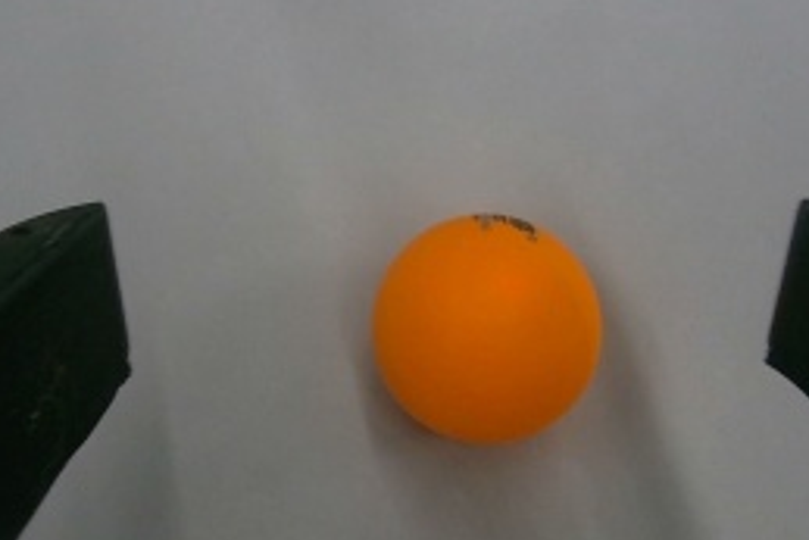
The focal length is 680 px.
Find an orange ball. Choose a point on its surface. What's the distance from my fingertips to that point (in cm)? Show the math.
Where the fingertips would meet: pixel (451, 292), depth ~ 11.2 cm
Orange ball: pixel (485, 313), depth ~ 10.6 cm
Forward = object depth - fingertip depth = 10.6 - 11.2 = -0.6 cm
Right of the fingertips ~ 0.5 cm
Down from the fingertips ~ 0.3 cm
Total distance = sqrt(forward**2 + right**2 + down**2) = sqrt((-0.6)**2 + 0.5**2 + 0.3**2) = 0.8 cm
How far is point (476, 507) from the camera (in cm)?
12.9
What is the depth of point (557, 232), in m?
0.15
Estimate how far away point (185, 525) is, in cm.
13.0
